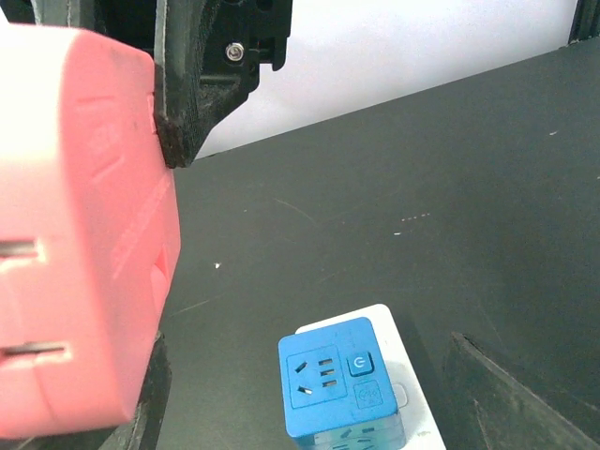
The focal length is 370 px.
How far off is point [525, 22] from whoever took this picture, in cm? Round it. 58
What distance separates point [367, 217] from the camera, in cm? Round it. 41
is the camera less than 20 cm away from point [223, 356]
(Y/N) N
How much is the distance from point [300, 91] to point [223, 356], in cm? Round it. 46
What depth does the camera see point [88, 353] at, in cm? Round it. 5
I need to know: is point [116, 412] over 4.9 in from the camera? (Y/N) N
